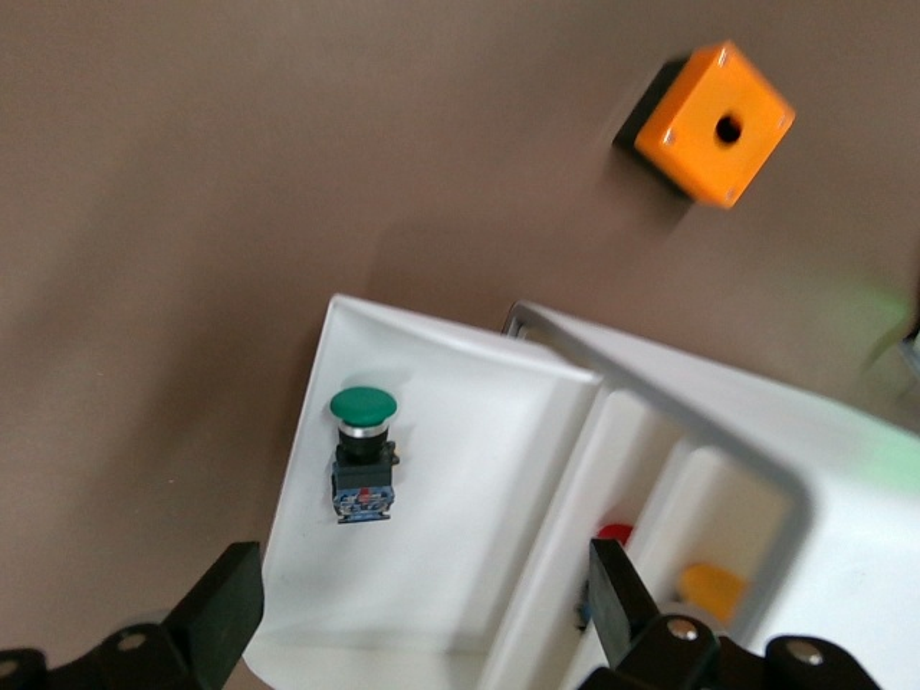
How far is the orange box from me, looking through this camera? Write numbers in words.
thirty-seven centimetres
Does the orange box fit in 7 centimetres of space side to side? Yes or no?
no
